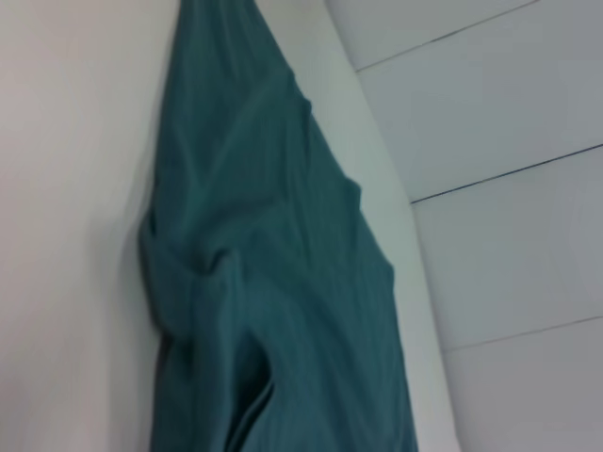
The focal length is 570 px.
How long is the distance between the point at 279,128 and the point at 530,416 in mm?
750

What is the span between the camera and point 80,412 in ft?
0.650

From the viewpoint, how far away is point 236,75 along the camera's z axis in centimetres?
43.5

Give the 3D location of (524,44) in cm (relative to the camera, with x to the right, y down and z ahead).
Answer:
(42.5, -34.5, 107.7)

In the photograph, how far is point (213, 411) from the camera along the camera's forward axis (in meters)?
0.241

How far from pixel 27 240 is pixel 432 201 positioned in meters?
1.225

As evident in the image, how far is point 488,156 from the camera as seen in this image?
49.64 inches

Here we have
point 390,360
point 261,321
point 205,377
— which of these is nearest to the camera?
point 205,377

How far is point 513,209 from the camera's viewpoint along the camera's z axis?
124.2cm

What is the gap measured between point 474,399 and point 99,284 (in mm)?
953

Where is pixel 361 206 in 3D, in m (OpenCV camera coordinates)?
(0.090, -0.032, 0.782)

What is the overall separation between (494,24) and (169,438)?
102.6 cm

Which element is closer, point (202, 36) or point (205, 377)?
point (205, 377)

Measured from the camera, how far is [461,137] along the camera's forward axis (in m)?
1.228

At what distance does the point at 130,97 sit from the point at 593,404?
0.946 m

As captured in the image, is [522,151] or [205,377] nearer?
[205,377]

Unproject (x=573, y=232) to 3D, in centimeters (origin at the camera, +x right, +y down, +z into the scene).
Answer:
(55.4, 0.4, 115.4)

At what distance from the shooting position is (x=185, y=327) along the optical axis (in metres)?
0.253

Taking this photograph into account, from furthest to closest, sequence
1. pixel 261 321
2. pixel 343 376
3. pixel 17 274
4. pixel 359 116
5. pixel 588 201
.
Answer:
pixel 588 201 > pixel 359 116 > pixel 343 376 > pixel 261 321 > pixel 17 274

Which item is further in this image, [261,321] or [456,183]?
[456,183]

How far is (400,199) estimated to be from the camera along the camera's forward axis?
1.217 metres

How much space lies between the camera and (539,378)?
101.5 centimetres

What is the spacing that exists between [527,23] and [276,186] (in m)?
0.811
